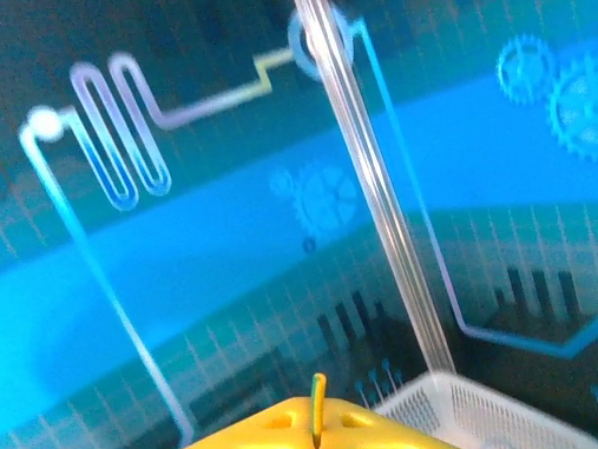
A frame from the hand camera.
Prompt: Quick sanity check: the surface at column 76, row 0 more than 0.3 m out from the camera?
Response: yes

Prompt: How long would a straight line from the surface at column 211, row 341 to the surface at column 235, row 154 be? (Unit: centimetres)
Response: roughly 30.4 cm

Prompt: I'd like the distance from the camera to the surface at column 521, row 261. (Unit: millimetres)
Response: roughly 703 mm

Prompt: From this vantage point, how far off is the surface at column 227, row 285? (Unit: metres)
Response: roughly 0.752 m

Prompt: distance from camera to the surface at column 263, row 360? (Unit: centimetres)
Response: roughly 78.0 cm

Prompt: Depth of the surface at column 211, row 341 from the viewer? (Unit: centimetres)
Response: roughly 73.7 cm

